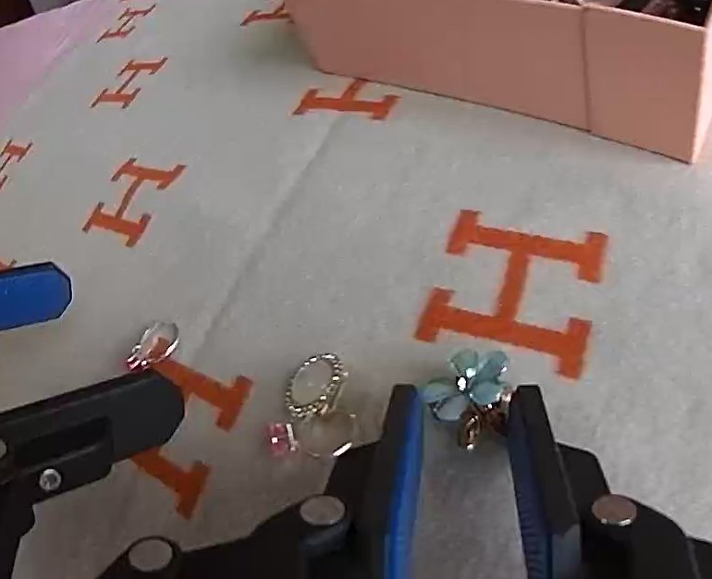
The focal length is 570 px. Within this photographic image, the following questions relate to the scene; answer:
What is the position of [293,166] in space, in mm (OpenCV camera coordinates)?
(-24, -45, 205)

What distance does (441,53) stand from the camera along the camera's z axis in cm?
18.0

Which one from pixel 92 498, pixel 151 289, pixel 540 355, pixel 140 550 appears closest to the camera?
pixel 140 550

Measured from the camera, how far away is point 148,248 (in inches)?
8.29

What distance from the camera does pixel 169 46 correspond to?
0.32 meters

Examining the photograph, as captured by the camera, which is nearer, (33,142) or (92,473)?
(92,473)

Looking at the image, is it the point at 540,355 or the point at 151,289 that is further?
the point at 151,289

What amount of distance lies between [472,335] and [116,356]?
4.84 inches

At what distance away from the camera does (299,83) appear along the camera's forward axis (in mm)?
237

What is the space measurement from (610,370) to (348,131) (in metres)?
0.13

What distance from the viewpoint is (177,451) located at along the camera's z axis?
0.16 m

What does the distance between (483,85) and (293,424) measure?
125 millimetres

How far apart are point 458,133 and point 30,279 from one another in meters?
0.15

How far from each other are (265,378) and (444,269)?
59mm

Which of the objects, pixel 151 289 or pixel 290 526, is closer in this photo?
pixel 290 526

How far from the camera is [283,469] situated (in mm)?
142

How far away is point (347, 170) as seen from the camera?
19.4 cm

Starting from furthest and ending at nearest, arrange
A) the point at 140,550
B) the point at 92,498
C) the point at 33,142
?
the point at 33,142
the point at 92,498
the point at 140,550

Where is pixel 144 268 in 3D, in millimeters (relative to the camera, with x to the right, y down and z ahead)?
(-81, -7, 205)

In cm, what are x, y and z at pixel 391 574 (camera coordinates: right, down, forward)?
(0.3, 4.0, 7.3)

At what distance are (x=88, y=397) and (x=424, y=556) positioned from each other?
8.0cm

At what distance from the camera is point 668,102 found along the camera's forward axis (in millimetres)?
134

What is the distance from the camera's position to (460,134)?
7.27 inches
